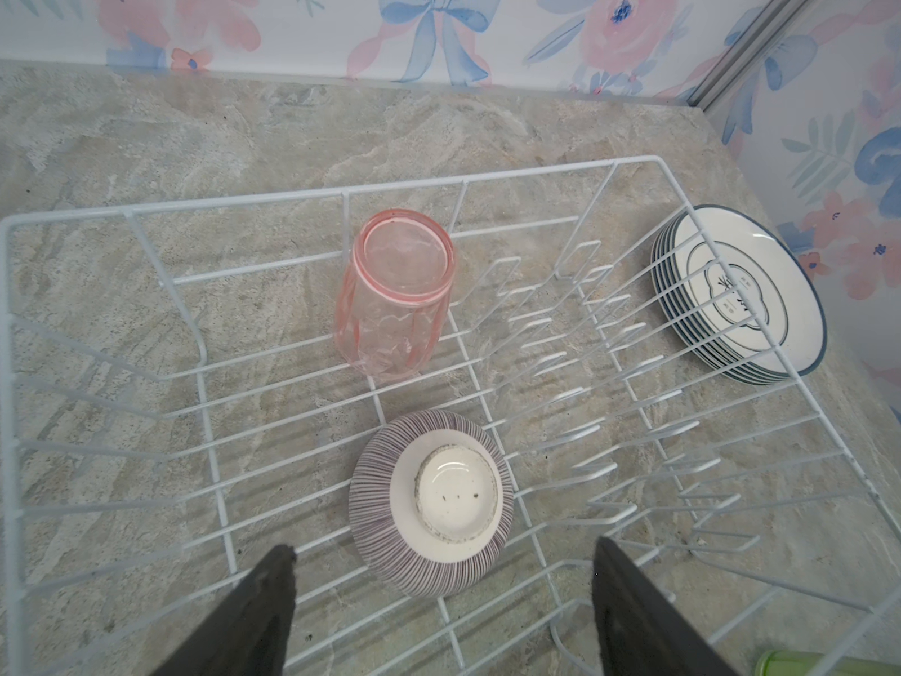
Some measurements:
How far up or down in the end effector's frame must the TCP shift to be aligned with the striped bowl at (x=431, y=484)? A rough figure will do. 3 in down.
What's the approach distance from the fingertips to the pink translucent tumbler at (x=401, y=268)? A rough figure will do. About 6 in.
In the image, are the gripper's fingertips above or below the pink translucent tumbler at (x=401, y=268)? Below.
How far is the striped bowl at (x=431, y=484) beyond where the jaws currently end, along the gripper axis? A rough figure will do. About 4 in.
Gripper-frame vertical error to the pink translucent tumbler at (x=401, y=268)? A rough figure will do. 1 in up.
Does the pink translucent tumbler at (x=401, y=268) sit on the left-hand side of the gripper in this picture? Yep.
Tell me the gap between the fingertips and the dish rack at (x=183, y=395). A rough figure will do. About 10 in.
